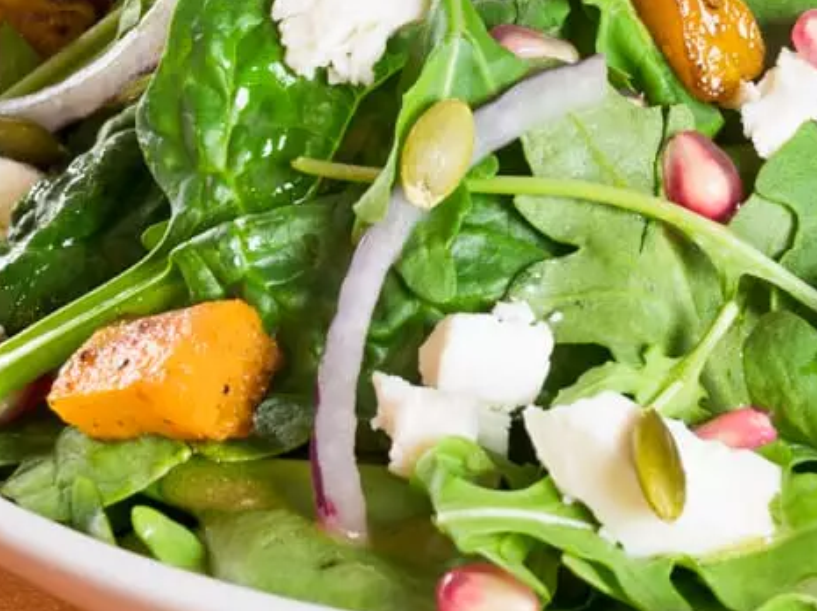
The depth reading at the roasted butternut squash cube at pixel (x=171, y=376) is 0.382 m.
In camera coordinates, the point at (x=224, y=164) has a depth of 0.403 m.
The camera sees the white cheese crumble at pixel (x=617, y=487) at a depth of 0.372 m.
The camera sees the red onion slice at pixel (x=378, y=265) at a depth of 0.392 m.
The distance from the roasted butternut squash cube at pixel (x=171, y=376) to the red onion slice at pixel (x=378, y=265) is 0.027 m.
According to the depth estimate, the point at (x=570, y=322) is 0.398 m from the camera.
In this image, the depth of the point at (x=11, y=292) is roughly 0.412 m.
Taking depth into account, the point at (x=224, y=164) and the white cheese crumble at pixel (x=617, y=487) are 0.066 m apart.
